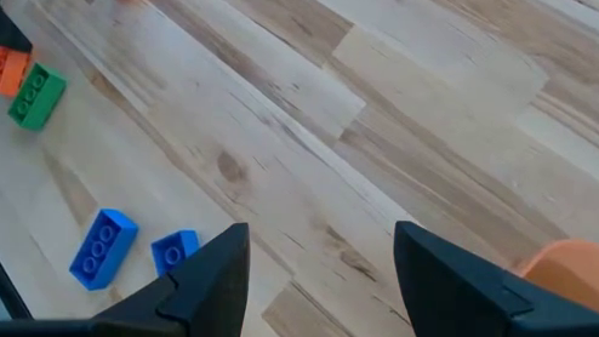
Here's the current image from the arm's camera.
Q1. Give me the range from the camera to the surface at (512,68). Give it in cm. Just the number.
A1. 26.8

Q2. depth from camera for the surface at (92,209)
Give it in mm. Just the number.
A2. 372

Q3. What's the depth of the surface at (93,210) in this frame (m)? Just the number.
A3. 0.371

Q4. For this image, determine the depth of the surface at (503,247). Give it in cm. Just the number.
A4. 25.3

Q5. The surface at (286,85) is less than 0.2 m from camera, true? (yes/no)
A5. no

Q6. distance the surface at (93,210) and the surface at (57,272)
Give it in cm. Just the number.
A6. 7.2

